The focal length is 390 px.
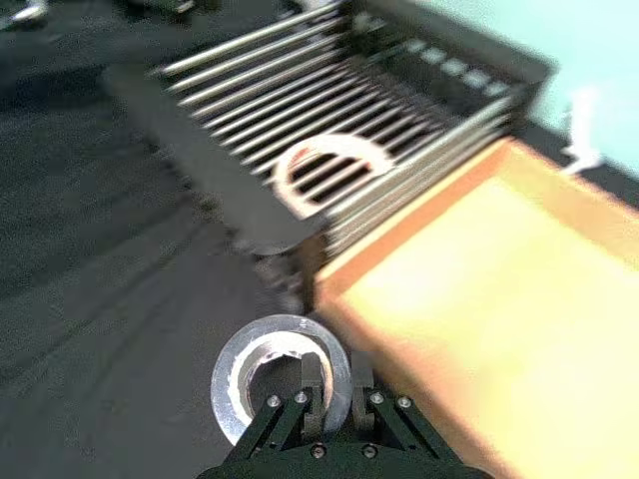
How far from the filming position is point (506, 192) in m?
0.327

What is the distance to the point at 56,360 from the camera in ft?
0.802

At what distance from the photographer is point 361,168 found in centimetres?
33.2

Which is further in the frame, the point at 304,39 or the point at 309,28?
the point at 309,28

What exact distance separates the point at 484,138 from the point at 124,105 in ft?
0.843

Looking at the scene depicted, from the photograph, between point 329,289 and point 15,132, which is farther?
point 15,132

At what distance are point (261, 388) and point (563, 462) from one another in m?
0.171

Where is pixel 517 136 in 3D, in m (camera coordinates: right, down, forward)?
(0.185, -0.103, 0.368)

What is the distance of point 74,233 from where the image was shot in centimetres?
30.4

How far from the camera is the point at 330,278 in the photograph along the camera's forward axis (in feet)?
0.788

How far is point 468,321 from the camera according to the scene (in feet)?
0.846

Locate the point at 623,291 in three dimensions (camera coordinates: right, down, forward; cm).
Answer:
(21.0, 3.2, 27.1)

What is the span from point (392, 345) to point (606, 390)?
0.419 feet

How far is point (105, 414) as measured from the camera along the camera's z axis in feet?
0.741

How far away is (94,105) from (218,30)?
0.190 meters

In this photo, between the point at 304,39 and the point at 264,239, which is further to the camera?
the point at 304,39

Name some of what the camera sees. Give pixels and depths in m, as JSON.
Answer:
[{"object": "silver tape", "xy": [235, 370], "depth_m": 0.177}, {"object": "brown box", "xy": [499, 280], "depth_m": 0.276}, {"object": "white tape", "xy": [329, 165], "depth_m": 0.329}]

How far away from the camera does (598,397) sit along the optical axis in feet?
0.752
